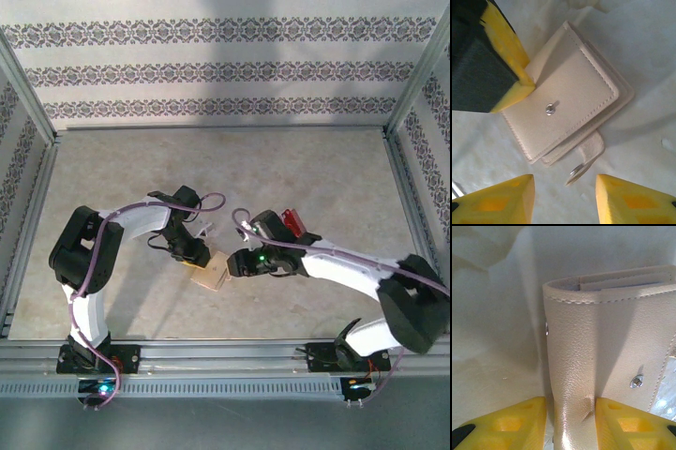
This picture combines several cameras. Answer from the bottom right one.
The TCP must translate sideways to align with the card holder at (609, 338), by 1.5 centimetres right.
